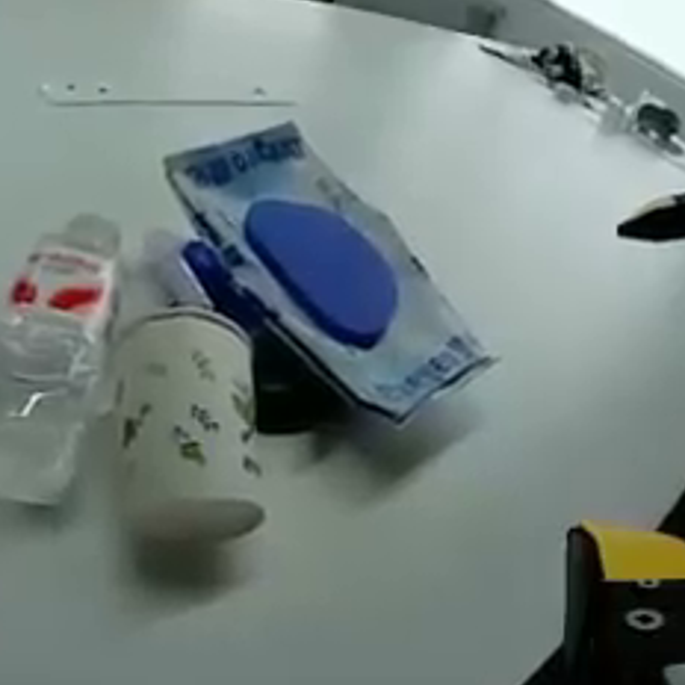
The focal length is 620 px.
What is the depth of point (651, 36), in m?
2.067
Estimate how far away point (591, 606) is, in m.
0.078
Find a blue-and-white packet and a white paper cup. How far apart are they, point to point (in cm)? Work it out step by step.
Blue-and-white packet: at (426, 352), depth ~ 33.3 cm
White paper cup: at (184, 361), depth ~ 24.4 cm
Gap across the image ~ 12.2 cm
Depth gap = 33.3 - 24.4 = 8.9 cm
Distance = sqrt(gap across the image**2 + depth gap**2) = sqrt(12.2**2 + 8.9**2) = 15.1 cm
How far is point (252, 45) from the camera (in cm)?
88.0
